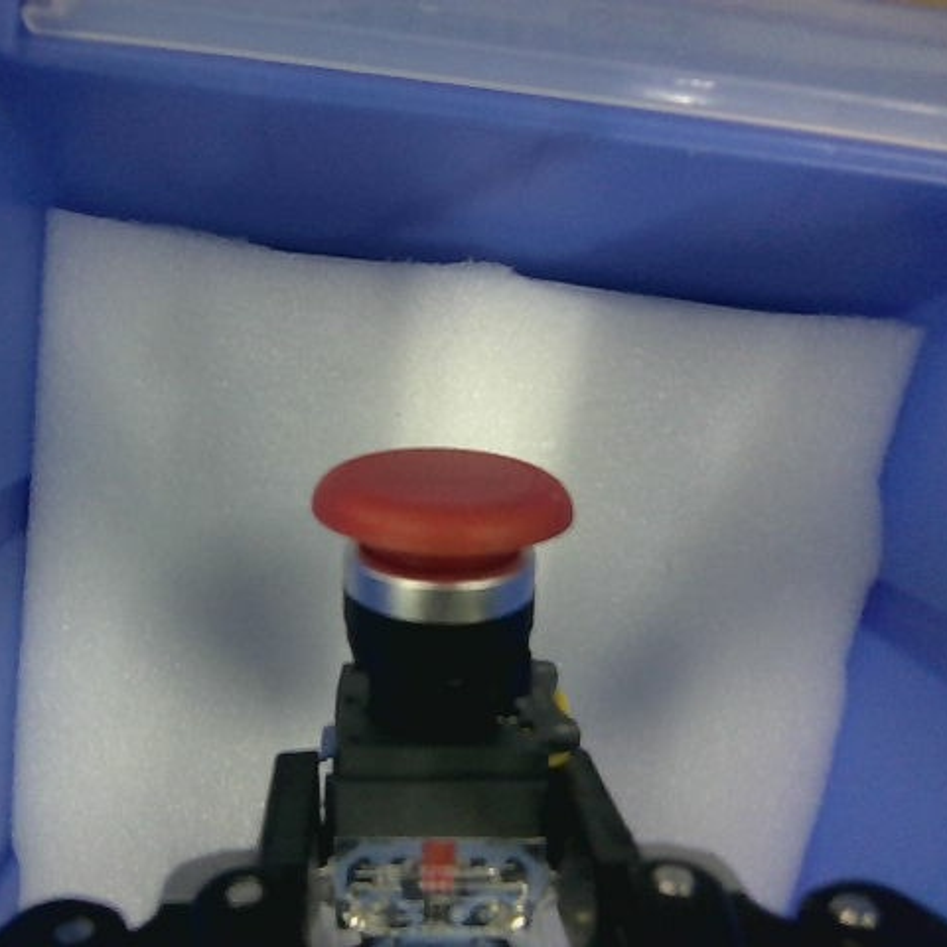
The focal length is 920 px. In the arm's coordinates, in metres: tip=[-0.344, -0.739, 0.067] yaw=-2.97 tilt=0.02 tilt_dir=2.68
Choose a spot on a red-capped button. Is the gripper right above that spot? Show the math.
Red-capped button: at (431, 511)
Going straight down, the gripper lands at: (430, 803)
Offset right in the picture ≈ -0.001 m
Offset up in the picture ≈ 0.055 m
Picture right, in the arm's axes = (cos(yaw), sin(yaw)) = (cos(-2.97), sin(-2.97)) = (-0.985, -0.171)
Picture up, in the arm's axes = (-sin(yaw), cos(yaw)) = (0.171, -0.985)
Move = offset right · picture right + offset up · picture up = -0.001 · (-0.985, -0.171) + 0.055 · (0.171, -0.985) = (0.010, -0.054) m
Goal = tip + move = (-0.344, -0.739) + (0.010, -0.054) = (-0.334, -0.793) m
Length of the move = √(0.010² + (-0.054)²) = 0.055 m
Lined up (within 0.02 m)? 0.055 ≥ 0.02, so no
